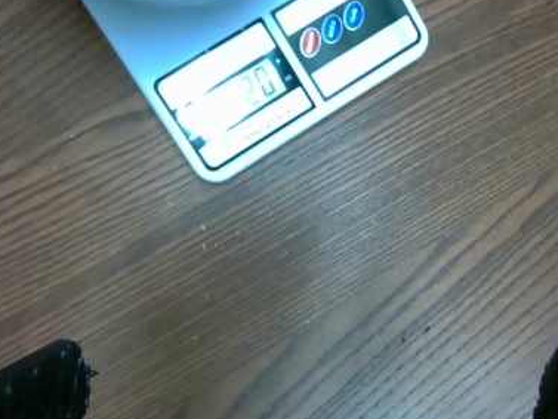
the surface at (388,351) distance from lens	28.0 cm.
the surface at (388,351) distance from the surface at (503,410)	8.2 cm.
viewer distance to the surface at (342,270)	27.9 cm.
depth of the surface at (8,314)	27.4 cm.
the surface at (503,410) distance from viewpoint	28.1 cm.
the surface at (526,172) camera distance	28.1 cm.
